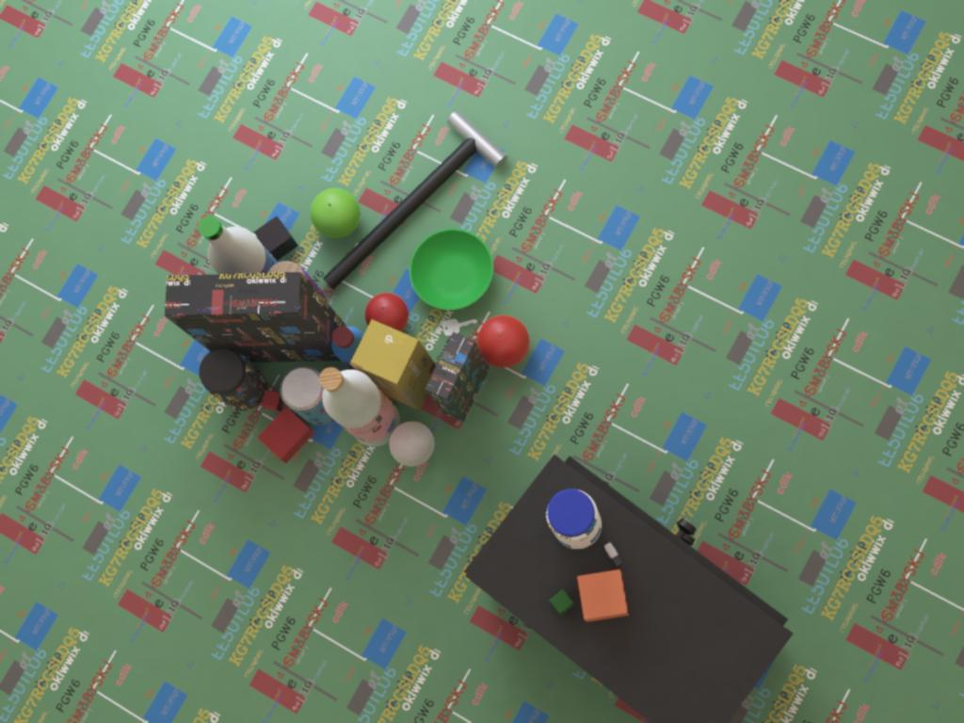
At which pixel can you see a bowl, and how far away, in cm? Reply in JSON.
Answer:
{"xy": [451, 268], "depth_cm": 224.9}

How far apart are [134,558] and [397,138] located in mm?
769

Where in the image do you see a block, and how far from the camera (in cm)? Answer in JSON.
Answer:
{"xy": [276, 238], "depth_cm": 225.4}

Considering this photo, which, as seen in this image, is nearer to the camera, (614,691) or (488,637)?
(614,691)

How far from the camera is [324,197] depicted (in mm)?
2235

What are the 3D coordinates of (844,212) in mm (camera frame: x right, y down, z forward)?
(546, -224, 2195)

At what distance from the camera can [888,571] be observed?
206.7 cm

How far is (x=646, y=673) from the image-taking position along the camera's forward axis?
5.962 feet

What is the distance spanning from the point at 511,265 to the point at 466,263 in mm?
70

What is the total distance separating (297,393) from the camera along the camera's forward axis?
6.926 ft

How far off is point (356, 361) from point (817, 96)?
0.827 meters

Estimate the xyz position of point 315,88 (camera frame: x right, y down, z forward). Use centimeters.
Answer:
(-26.8, -44.1, 235.3)

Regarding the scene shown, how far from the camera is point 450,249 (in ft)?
7.394

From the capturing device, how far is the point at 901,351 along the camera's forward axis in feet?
7.008

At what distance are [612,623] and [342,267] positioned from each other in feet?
2.410

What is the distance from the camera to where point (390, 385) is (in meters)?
2.075

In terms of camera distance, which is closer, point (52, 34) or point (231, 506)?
point (231, 506)

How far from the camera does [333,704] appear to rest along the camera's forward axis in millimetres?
2123

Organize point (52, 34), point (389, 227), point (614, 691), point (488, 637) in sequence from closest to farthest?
point (614, 691) < point (488, 637) < point (389, 227) < point (52, 34)
